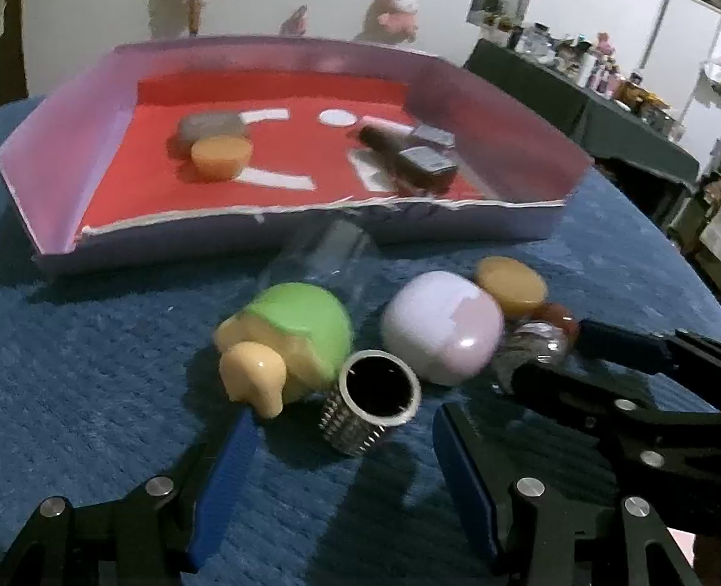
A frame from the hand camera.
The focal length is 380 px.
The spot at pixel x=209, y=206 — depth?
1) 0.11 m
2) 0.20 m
2)
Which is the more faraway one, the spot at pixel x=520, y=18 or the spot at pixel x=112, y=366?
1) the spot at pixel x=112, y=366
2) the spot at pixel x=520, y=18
2)
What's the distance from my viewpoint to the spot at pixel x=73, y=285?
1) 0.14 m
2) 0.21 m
1)
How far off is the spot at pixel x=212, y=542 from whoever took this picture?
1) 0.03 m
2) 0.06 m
2)
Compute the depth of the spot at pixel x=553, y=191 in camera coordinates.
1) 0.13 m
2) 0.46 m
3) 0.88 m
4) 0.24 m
4)
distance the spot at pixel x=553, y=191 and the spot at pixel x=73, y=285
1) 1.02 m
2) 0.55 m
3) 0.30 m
3)
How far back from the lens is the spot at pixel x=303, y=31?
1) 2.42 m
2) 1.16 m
2)
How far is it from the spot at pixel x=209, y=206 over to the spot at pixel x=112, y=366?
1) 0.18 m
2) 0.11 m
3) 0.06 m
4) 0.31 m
2)
